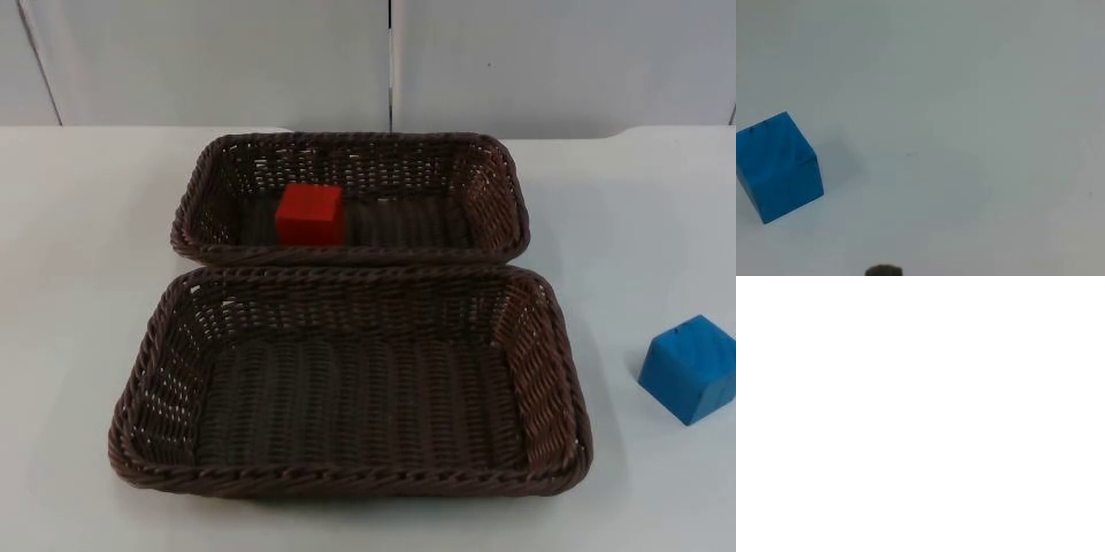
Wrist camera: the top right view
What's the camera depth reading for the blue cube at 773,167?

16.5 in

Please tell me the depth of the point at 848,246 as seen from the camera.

17.2 in

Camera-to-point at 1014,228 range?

17.6 in

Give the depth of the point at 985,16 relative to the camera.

23.4 in

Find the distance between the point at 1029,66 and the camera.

21.7 in

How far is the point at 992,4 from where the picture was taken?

23.8 in

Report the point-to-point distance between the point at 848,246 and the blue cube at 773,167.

3.0 in

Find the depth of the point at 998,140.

19.6 in

